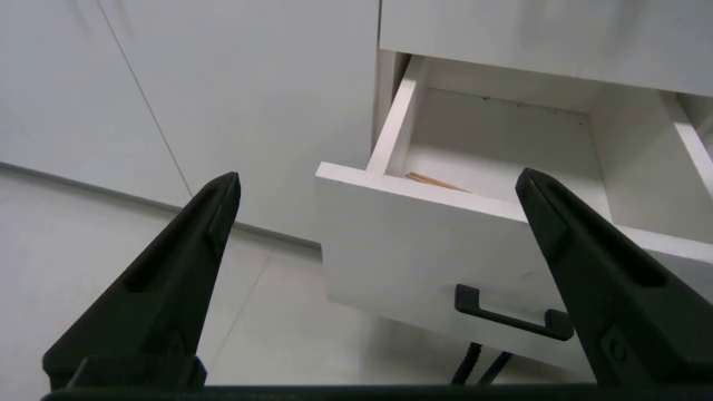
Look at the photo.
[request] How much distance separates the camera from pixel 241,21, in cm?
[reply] 45.2 cm
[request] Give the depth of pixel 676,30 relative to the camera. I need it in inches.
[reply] 13.3 in
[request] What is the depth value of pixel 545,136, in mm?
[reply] 587 mm
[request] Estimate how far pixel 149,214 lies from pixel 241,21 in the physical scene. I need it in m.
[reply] 0.663 m
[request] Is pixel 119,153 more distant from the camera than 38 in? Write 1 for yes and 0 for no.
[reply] 0
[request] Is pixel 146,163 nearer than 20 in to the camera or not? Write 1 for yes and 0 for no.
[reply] 0
